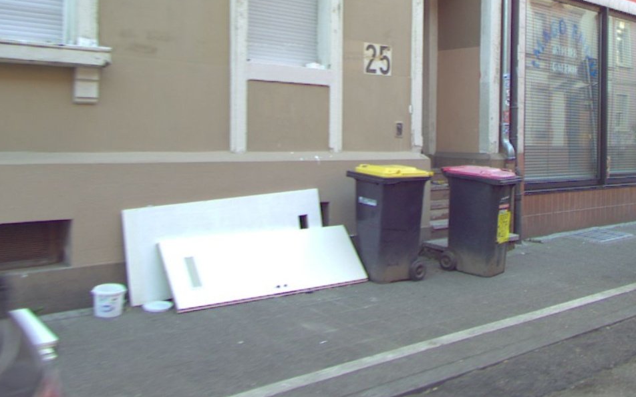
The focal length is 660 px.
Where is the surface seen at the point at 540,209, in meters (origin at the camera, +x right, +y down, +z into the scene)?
(3.08, 0.15, 9.19)

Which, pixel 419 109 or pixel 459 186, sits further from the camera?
pixel 419 109

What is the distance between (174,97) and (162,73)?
217mm

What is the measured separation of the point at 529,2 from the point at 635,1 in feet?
8.95

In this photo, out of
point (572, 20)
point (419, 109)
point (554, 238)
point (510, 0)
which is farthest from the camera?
point (572, 20)

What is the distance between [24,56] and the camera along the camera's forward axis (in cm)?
476

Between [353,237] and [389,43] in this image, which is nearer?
[353,237]

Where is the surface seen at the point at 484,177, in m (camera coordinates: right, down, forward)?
(1.68, -0.20, 6.68)

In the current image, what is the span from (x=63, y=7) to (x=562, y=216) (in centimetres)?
731

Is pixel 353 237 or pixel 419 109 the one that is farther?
pixel 419 109

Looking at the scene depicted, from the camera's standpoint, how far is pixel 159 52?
217 inches

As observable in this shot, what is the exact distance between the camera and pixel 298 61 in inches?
262

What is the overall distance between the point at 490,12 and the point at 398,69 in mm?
1911

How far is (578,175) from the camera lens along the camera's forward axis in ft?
32.4

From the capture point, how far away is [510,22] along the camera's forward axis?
27.3 ft

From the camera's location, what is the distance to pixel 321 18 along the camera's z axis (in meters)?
6.72

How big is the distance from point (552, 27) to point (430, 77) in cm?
197

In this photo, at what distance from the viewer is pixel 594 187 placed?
10.1 meters

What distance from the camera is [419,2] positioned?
9.01 meters

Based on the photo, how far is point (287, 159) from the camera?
20.7ft

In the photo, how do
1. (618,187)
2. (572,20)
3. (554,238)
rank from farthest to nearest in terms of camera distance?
(618,187)
(572,20)
(554,238)

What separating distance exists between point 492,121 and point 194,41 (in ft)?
14.2

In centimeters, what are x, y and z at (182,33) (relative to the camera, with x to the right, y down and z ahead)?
(-117, -137, 562)
